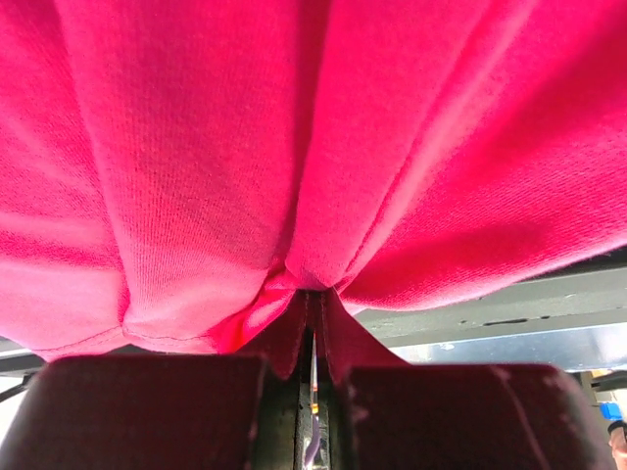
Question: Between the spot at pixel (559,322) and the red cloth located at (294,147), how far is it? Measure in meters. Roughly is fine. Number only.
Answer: 0.21

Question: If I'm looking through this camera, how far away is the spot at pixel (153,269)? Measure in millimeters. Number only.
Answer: 127

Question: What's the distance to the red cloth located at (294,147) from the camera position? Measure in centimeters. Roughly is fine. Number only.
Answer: 10

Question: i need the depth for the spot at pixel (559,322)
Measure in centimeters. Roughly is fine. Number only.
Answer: 22

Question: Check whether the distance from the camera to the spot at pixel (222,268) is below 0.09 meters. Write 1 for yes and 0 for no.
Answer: 0

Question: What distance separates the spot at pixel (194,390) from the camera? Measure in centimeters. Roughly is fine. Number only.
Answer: 3

